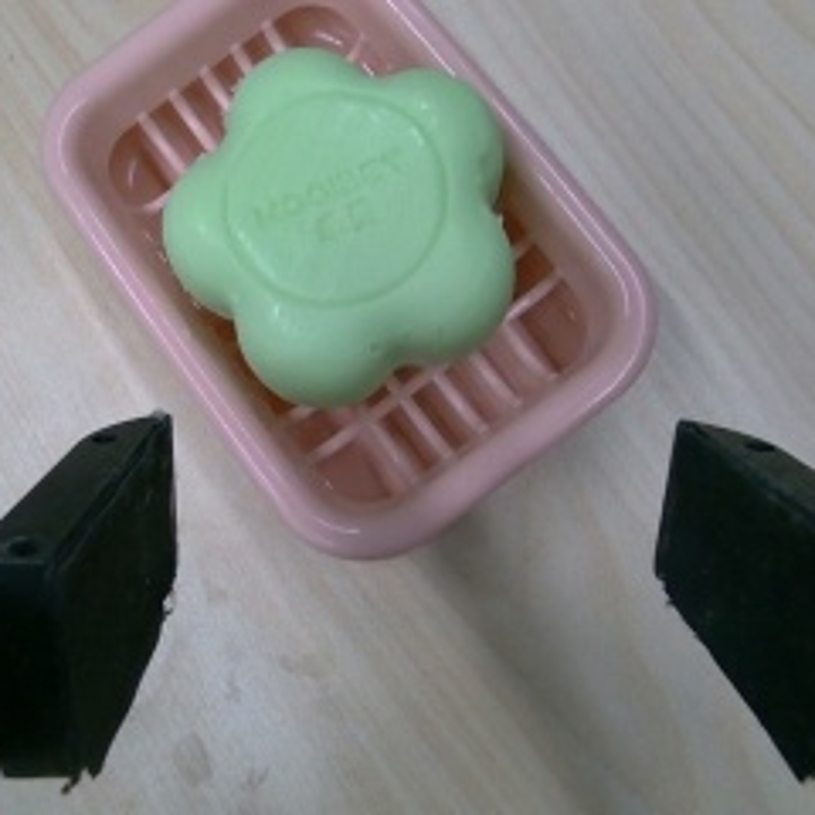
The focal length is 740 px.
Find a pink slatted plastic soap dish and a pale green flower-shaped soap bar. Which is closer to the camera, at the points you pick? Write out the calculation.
Pink slatted plastic soap dish: pixel (375, 470), depth ~ 15.7 cm
Pale green flower-shaped soap bar: pixel (337, 246), depth ~ 12.6 cm
Depths: 12.6 < 15.7
Closer to the camera: pale green flower-shaped soap bar
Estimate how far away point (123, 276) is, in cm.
15.1
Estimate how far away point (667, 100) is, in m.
0.176
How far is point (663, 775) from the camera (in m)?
0.160
